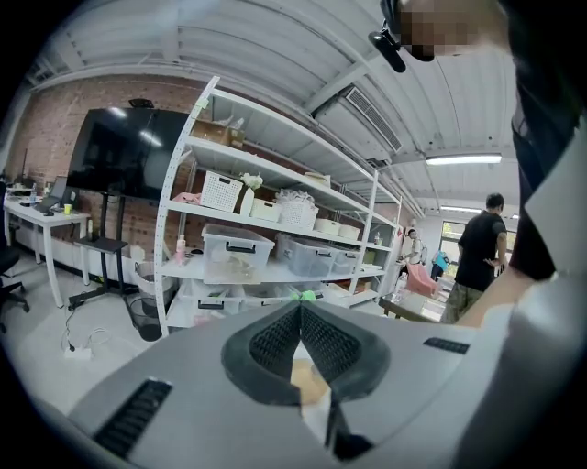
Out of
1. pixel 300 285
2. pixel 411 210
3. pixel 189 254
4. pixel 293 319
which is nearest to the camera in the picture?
pixel 293 319

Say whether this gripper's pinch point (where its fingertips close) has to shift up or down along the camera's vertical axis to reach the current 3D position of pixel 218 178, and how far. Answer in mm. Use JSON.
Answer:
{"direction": "up", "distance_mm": 413}

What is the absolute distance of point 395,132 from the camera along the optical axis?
1.676 metres

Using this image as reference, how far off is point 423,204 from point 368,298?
451.3 centimetres

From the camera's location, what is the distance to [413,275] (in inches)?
79.20

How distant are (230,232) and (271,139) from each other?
1.016 m

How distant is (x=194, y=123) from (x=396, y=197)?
175.30 inches

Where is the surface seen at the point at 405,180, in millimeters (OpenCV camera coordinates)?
(2942, -1443, 3014)

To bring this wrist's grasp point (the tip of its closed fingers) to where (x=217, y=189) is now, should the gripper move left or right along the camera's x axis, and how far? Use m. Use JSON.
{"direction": "left", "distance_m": 0.508}

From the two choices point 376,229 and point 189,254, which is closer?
point 189,254

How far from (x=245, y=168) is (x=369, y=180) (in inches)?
62.52

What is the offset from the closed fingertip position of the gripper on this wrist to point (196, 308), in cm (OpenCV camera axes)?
(-63.5, 41.4, 59.3)

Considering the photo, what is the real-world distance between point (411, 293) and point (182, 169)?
2.598m

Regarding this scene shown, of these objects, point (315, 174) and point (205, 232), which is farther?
point (315, 174)

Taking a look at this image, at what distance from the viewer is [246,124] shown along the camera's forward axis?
1016mm

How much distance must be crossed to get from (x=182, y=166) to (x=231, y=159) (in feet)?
2.352

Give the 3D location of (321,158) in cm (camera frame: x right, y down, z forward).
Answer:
(28.8, -87.5, 144.9)

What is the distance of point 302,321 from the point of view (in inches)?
4.00

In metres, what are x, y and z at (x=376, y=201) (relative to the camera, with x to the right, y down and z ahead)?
(1.549, -0.630, 2.423)

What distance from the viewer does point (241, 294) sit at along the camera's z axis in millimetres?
918

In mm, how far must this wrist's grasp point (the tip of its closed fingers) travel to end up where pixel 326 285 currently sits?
1789

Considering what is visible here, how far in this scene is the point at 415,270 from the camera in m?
2.161

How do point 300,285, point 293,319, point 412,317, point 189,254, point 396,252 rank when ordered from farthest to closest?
point 396,252 → point 300,285 → point 189,254 → point 412,317 → point 293,319

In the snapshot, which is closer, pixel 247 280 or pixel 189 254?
pixel 247 280

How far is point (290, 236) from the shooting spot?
165.9 centimetres

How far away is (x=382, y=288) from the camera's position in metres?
2.278

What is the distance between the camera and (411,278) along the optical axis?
6.687 ft
